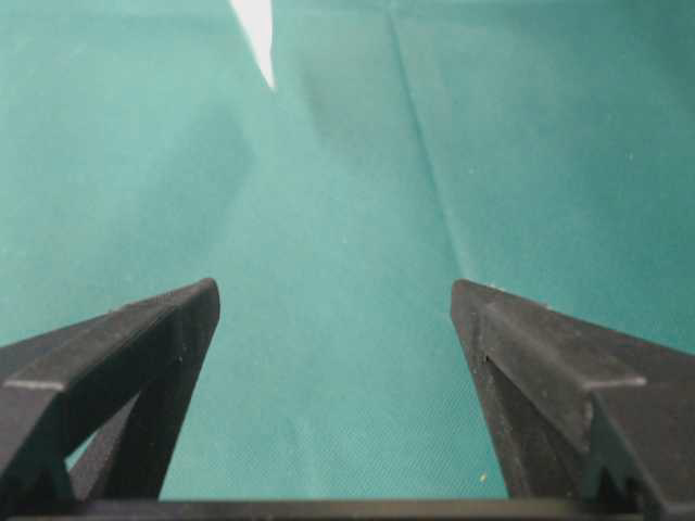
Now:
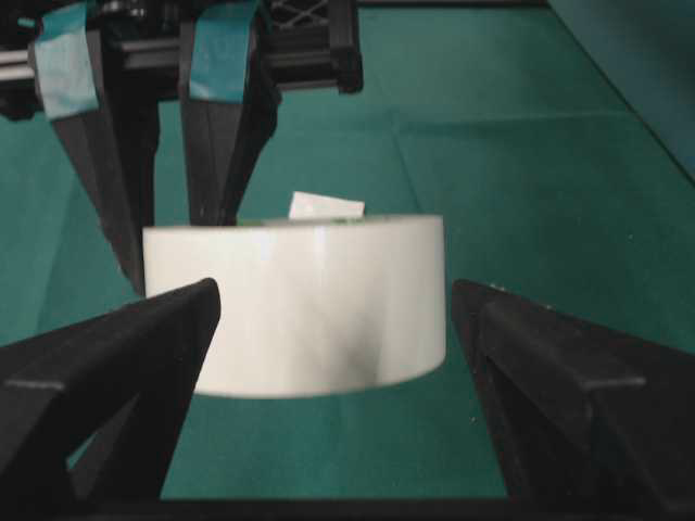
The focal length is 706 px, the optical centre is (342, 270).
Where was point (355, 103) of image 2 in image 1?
out of view
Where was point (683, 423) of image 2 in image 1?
on the gripper
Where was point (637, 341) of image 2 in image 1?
on the gripper
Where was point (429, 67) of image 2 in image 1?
out of view
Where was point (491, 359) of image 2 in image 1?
on the gripper
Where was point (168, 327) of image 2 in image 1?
on the gripper
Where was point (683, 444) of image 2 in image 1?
on the gripper
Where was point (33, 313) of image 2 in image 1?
out of view
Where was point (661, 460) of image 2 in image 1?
on the gripper
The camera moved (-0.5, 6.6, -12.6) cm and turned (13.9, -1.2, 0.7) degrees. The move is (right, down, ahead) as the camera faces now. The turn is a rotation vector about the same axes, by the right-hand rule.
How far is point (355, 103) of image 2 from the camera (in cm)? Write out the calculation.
Same point in image 1: out of view, so can't triangulate
Depth ≈ 62.4 cm
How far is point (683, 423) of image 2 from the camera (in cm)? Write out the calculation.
Same point in image 1: it moves with the camera, so can't triangulate
Depth ≈ 7.9 cm
